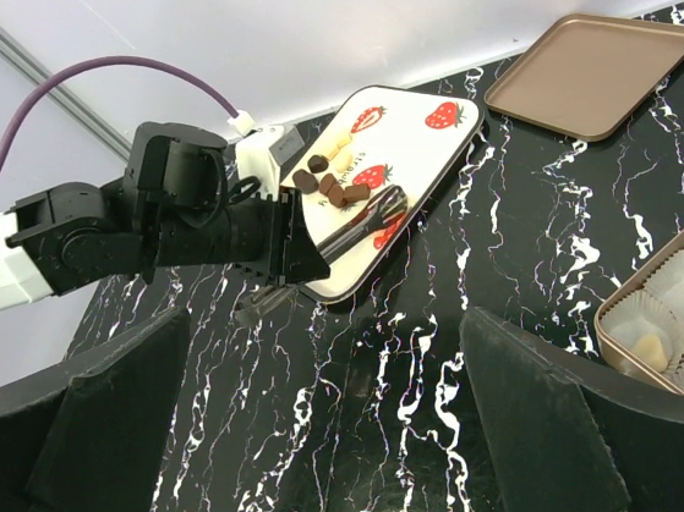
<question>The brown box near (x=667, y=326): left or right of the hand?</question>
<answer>Right</answer>
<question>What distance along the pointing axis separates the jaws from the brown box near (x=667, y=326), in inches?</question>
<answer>5.2 inches</answer>
